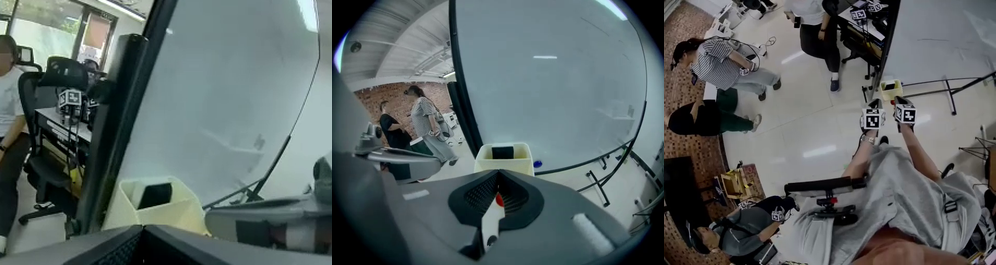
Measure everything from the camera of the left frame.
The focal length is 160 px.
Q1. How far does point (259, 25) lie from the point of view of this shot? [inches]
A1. approx. 11.0 in

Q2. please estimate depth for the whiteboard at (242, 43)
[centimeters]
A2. approx. 26.5 cm

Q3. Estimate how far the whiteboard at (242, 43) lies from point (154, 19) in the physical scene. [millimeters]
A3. approx. 191 mm

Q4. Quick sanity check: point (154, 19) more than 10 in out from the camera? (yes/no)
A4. no

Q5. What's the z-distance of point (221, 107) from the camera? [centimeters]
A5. approx. 30.6 cm

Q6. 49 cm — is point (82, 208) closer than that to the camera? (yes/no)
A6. yes

